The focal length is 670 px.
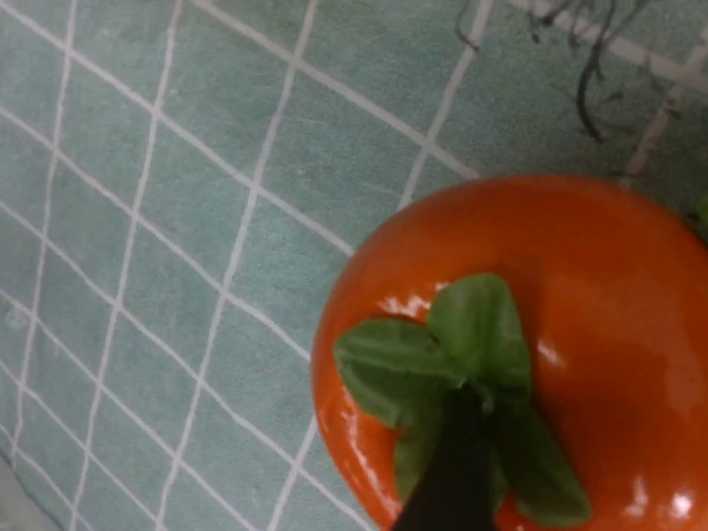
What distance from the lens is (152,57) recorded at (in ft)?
0.763

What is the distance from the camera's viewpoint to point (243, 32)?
207mm

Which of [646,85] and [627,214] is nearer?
[627,214]

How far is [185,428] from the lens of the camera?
0.263 meters

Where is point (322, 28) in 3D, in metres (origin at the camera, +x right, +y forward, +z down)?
(-0.009, 0.191, -0.067)

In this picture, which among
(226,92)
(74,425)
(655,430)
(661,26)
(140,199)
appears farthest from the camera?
(74,425)

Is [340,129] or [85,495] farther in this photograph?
[85,495]

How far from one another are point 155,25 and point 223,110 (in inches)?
1.55

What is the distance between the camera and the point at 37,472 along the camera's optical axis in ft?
1.129

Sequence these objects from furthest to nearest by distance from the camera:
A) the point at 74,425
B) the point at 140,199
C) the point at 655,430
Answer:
the point at 74,425
the point at 140,199
the point at 655,430

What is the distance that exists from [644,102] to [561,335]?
7.0cm

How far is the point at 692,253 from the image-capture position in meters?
0.107

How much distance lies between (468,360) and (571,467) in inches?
0.89

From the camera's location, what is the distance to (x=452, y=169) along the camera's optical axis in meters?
0.175

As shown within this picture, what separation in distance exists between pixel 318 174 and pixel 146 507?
0.177 m

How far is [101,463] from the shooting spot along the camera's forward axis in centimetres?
30.6

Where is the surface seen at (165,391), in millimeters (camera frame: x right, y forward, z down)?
(-73, 265, 49)

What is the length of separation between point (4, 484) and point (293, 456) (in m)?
0.216

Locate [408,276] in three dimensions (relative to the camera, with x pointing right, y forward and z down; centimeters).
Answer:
(1.0, 11.8, 0.2)

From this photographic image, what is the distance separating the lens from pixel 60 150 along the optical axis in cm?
27.3

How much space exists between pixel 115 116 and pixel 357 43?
0.356ft

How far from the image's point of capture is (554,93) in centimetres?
15.6

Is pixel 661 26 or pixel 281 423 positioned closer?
pixel 661 26
